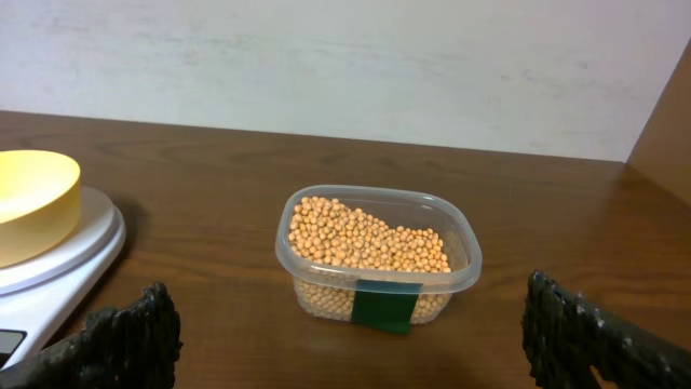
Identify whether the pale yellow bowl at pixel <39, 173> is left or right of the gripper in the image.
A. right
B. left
B
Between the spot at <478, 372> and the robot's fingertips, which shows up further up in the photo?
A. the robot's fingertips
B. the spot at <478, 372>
A
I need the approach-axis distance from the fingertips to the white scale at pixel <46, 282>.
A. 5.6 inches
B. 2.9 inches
A
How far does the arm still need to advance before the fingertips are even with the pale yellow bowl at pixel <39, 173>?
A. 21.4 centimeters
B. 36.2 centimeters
A
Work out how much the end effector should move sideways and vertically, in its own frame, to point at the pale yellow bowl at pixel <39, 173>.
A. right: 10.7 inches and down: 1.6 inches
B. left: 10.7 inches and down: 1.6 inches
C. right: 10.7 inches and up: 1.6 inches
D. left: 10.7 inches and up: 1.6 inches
B
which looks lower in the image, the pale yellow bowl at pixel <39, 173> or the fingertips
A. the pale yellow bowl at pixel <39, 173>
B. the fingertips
B
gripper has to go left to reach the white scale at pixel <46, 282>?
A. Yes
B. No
A
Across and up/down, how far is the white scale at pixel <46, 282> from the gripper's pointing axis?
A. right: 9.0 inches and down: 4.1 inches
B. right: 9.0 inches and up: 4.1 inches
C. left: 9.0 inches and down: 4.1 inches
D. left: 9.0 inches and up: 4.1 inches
C
